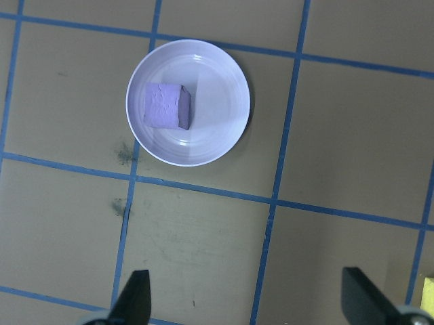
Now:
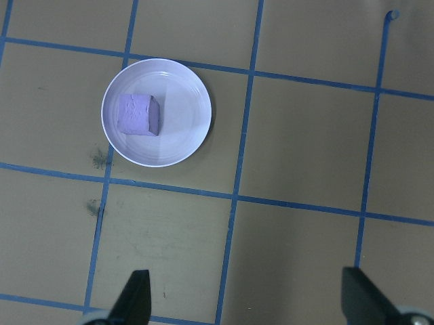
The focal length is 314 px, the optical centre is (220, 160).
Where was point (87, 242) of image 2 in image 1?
[112, 243]
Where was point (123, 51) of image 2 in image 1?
[149, 30]
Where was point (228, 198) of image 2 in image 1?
[266, 202]
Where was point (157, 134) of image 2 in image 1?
[188, 128]
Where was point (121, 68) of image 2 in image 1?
[147, 50]
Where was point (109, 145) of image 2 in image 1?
[135, 140]
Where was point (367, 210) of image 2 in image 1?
[428, 223]
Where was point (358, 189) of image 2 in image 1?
[420, 197]
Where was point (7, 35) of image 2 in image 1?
[24, 13]
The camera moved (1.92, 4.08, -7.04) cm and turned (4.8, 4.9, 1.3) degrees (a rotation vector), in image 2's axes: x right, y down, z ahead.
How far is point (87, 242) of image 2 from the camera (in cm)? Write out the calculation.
Same point in image 1: (112, 243)
Lens distortion: small
Corrected for the turn = (112, 243) rotated by (-4.8, -4.9, -1.3) degrees = (80, 278)
Parallax in y = 278 - 242 = 36 px
Pixels from centre = 278 - 160 = 118 px
Depth = (focal length · move down - pixels from centre · move ahead) / parallax = (314 · 4.08 - 118 · (-7.04)) / 36 = (1281.12 - (-830.72)) / 36 = 2111.84 / 36 = 58.7 cm
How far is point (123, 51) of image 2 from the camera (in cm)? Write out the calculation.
Same point in image 1: (149, 30)
Lens distortion: small
Corrected for the turn = (149, 30) rotated by (-4.8, -4.9, -1.3) degrees = (120, 59)
Parallax in y = 59 - 51 = 8 px, too small to triangulate
Depth ≈ 59.9 cm
